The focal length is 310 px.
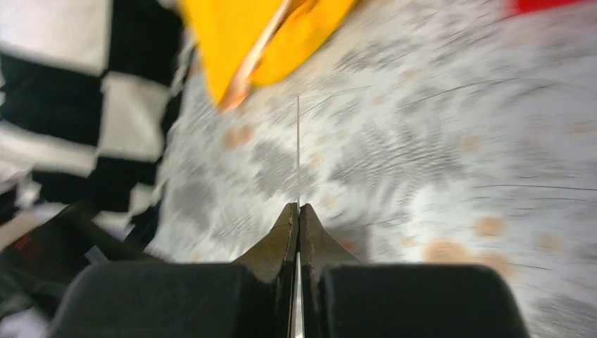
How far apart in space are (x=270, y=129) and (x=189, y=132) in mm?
215

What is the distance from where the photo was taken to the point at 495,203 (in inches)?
11.11

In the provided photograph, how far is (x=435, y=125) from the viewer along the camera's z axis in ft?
1.023

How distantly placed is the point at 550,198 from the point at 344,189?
201mm

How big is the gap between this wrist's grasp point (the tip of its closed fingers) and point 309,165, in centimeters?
26.5

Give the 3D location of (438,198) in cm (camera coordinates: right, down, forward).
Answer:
(14.1, 2.7, 31.3)

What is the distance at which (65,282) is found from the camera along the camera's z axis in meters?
0.269

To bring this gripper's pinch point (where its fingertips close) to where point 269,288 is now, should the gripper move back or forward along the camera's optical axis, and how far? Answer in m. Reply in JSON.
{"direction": "back", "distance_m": 0.106}

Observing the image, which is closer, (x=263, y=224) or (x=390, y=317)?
(x=390, y=317)

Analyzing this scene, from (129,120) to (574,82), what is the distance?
606 mm

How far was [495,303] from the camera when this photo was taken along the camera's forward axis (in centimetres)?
3.0

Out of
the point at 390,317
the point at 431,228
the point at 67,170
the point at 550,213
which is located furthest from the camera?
the point at 67,170

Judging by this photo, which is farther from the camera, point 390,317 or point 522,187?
point 522,187

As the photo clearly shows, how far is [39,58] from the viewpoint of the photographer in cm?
44.6

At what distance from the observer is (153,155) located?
60.2 cm

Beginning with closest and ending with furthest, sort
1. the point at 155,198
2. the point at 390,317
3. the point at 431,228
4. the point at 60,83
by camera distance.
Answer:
1. the point at 390,317
2. the point at 431,228
3. the point at 60,83
4. the point at 155,198

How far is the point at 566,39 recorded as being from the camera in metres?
0.247

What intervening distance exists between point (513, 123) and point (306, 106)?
0.773ft

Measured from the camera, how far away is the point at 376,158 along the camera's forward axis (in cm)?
35.2

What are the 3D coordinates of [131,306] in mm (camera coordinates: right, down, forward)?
(-17, 14, 30)

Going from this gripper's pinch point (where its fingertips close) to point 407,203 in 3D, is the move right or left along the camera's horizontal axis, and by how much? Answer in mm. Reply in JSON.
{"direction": "right", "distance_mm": 117}

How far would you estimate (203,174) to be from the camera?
56.4 cm

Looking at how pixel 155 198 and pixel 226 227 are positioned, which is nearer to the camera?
pixel 226 227

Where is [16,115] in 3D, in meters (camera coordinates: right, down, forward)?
(-0.440, -0.088, 0.465)

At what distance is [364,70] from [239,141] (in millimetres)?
234

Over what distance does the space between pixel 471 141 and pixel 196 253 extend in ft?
1.670

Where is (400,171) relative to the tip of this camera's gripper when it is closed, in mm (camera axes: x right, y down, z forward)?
(110, -19, 187)
